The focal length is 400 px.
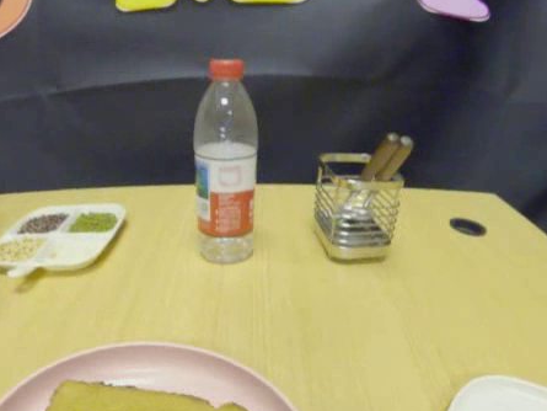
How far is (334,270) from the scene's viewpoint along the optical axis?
0.428 metres

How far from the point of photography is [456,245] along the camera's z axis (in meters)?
0.505

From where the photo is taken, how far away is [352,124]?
783 mm

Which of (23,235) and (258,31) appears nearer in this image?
(23,235)

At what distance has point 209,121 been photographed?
0.370m

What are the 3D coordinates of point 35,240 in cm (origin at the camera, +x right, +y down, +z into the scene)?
(-28.6, 3.8, 41.5)

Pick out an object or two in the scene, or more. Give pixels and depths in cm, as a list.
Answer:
- wooden table [307,332]: 32.1 cm

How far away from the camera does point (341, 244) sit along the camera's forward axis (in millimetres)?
437

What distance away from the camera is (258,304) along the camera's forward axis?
0.358 m

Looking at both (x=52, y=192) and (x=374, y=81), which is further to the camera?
(x=374, y=81)

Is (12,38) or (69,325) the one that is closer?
(69,325)

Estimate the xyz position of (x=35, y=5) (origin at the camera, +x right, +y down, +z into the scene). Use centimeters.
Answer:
(-44.3, -48.1, 57.2)

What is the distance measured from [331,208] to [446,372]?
0.795 ft

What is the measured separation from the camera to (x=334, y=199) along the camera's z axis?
0.427m

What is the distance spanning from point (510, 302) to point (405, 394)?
0.213 metres

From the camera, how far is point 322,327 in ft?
1.081

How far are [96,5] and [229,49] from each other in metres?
0.283

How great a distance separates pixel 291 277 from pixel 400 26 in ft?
2.083
